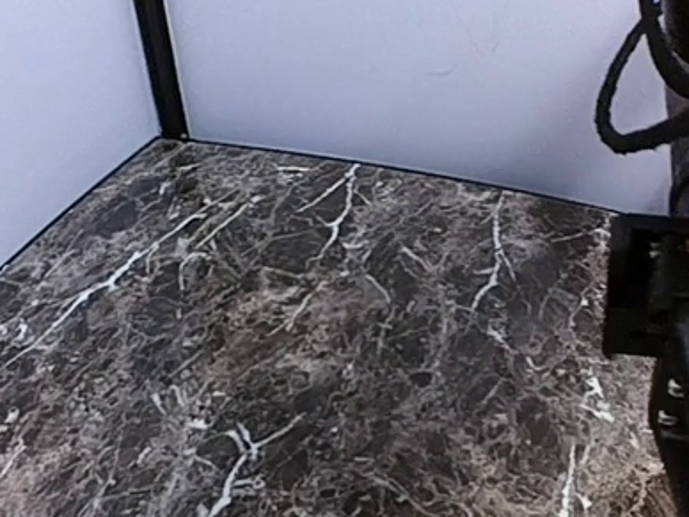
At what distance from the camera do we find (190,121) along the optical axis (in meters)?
0.899

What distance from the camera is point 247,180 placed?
27.60 inches

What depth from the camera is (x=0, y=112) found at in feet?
1.960

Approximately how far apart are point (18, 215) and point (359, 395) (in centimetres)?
47.1

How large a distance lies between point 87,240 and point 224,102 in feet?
1.062

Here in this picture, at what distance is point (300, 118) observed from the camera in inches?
32.15

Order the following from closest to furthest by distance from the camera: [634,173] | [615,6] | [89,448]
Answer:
1. [89,448]
2. [615,6]
3. [634,173]

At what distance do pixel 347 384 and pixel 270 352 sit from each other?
0.070 m

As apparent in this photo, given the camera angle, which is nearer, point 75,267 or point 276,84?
point 75,267

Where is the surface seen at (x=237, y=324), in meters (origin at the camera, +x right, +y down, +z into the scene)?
(-0.091, 0.055, 0.508)

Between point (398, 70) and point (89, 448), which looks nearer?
point (89, 448)

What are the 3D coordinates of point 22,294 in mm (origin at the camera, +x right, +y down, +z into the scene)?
(-328, 31, 561)

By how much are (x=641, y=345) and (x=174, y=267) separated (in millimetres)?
484

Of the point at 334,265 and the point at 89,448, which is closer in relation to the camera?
the point at 89,448

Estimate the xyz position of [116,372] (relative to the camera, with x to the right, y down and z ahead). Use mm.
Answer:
(-187, 91, 470)

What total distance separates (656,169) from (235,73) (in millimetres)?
559

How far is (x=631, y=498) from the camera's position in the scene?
0.355 m

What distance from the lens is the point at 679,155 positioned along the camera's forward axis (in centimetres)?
19.5

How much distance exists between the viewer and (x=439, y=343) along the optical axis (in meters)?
0.480

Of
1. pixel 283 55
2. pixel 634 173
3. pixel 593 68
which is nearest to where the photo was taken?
pixel 593 68

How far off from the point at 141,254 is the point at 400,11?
1.305 feet

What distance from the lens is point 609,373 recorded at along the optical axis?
0.442 meters

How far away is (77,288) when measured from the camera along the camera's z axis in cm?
56.1
